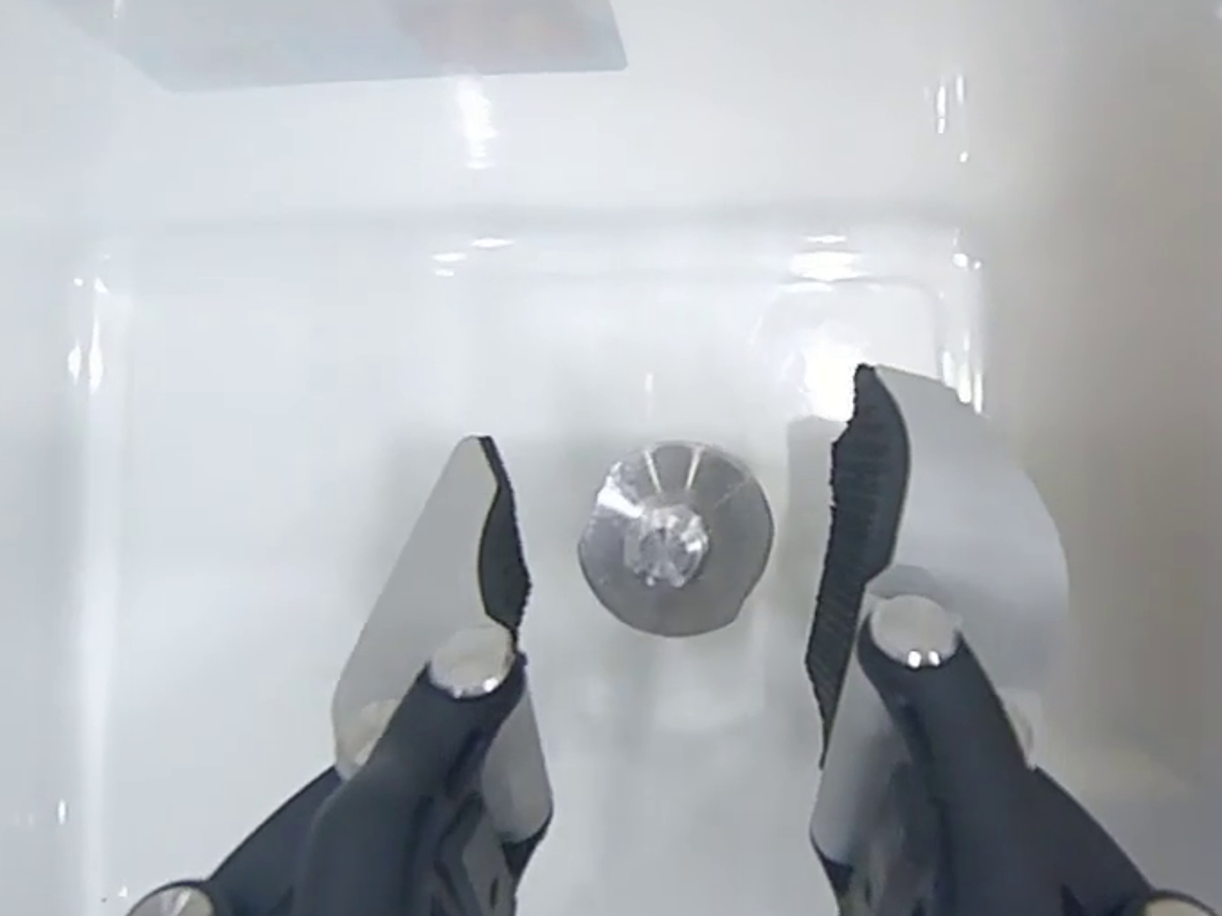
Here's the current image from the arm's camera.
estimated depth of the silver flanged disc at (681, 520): 106 mm
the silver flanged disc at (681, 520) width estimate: 23 mm
